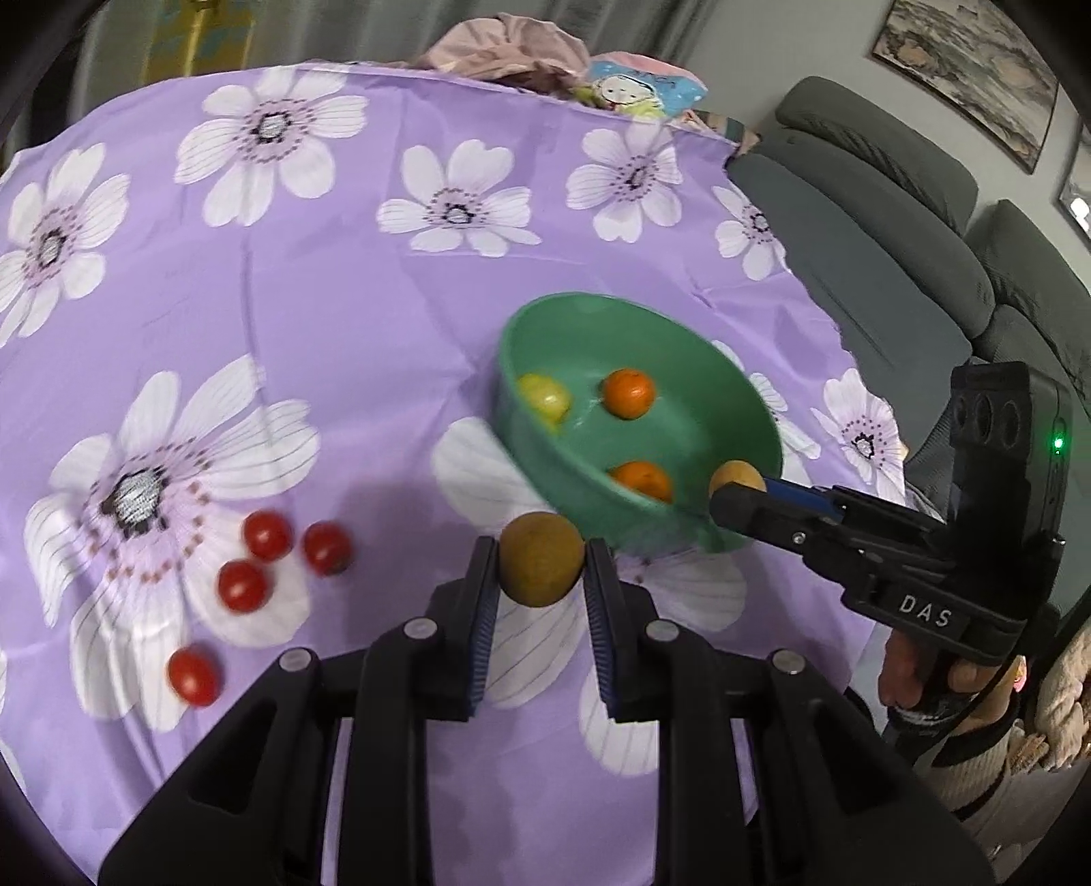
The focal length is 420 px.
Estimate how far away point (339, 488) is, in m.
0.215
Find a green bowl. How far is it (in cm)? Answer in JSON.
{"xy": [706, 420], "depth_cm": 34.1}
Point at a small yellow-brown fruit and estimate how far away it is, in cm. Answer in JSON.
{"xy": [539, 546], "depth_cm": 10.7}
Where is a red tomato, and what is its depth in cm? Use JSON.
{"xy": [240, 585], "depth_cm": 15.3}
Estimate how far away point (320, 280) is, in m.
0.339
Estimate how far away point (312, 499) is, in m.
0.207
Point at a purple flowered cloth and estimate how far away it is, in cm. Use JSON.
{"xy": [263, 284], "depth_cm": 31.4}
